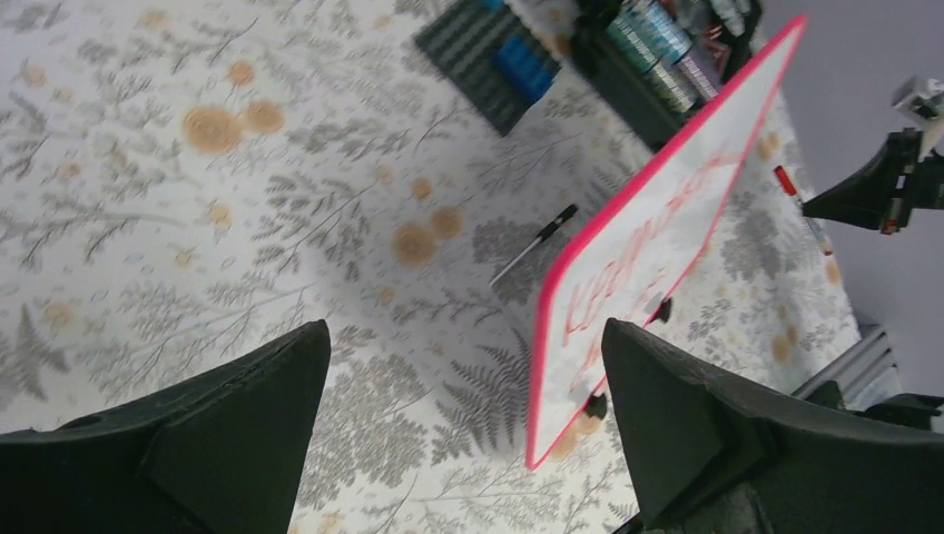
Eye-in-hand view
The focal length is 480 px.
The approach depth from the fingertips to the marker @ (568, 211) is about 11.8 in.
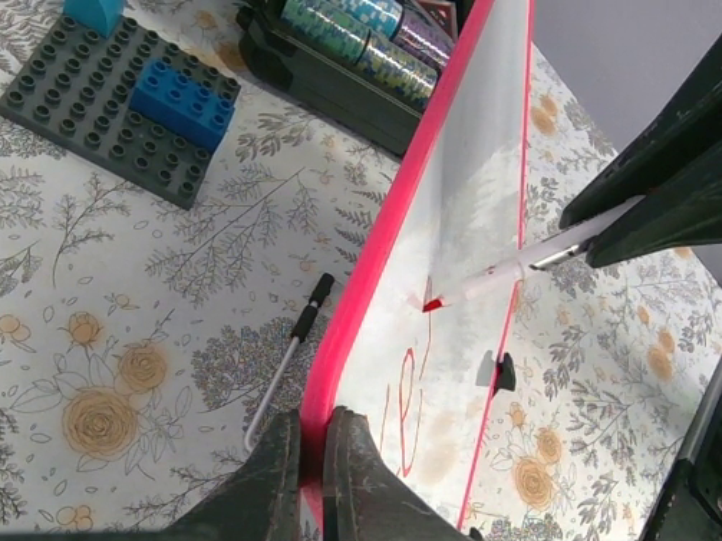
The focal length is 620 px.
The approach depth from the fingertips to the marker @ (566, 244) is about 3.0 in.
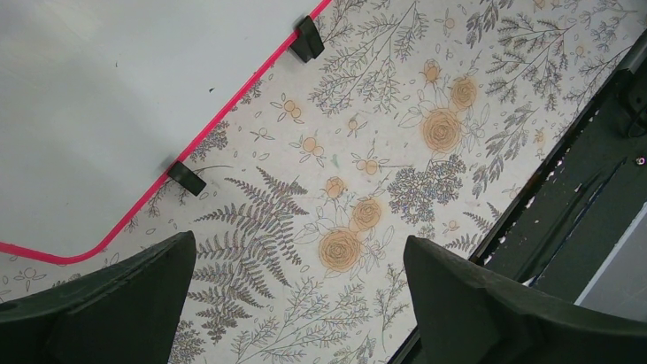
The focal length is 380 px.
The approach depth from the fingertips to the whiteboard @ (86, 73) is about 4.0 in.
